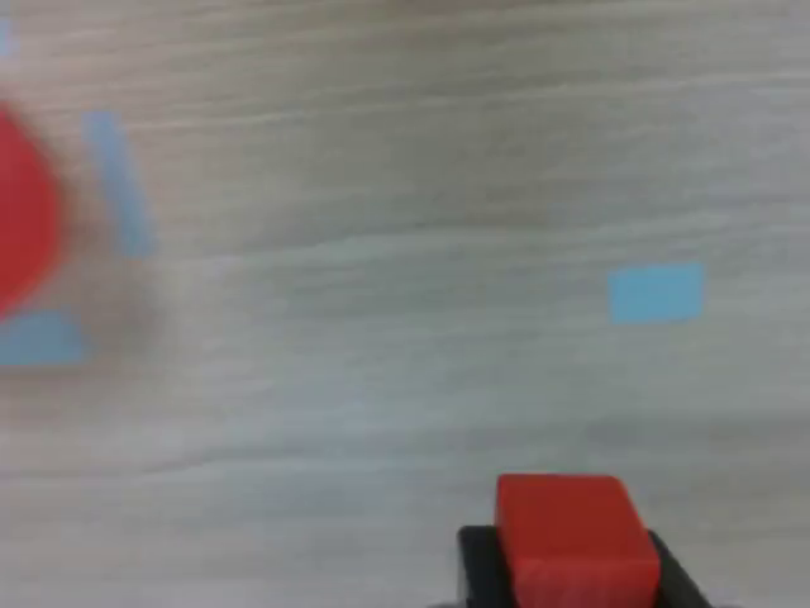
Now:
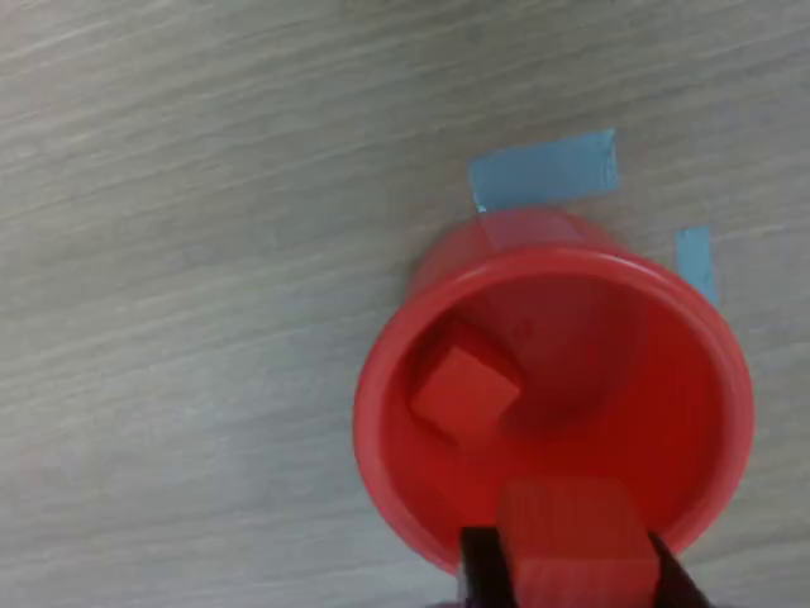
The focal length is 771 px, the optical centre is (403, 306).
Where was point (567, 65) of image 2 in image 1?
out of view
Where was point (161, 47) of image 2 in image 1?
out of view
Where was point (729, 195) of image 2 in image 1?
[143, 79]
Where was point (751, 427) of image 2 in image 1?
out of view
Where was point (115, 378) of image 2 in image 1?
out of view
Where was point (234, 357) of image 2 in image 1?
out of view
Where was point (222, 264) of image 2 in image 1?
out of view
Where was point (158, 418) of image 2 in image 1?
out of view
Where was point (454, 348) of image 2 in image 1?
out of view
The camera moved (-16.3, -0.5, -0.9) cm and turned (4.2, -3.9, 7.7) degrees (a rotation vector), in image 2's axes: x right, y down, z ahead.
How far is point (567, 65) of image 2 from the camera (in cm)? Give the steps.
In image 1: out of view, so can't triangulate
Estimated depth ≈ 22.5 cm
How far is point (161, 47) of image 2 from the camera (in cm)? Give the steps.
In image 1: out of view, so can't triangulate
Estimated depth ≈ 22.9 cm
